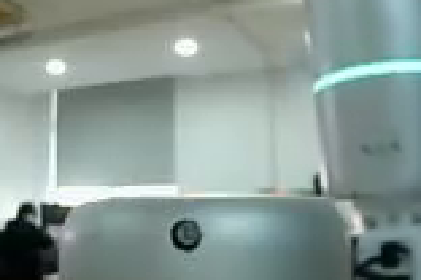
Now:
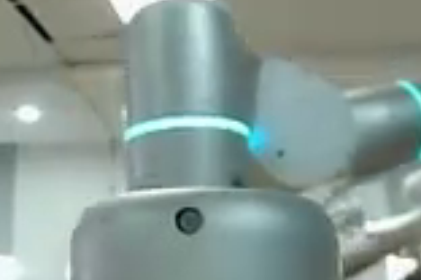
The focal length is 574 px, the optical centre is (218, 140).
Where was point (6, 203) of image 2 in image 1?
[167, 134]
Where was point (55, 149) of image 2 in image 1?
[214, 79]
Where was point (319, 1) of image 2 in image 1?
out of view
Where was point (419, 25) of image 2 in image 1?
out of view
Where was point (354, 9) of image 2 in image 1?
out of view
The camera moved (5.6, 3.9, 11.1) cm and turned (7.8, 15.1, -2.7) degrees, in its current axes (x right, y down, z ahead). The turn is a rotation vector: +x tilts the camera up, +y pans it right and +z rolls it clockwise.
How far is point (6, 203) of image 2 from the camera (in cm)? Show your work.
In image 1: (167, 134)
Lens distortion: too large to triangulate
Depth ≈ 494.0 cm
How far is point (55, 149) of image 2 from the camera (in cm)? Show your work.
In image 1: (214, 79)
Lens distortion: too large to triangulate
Depth ≈ 508.0 cm
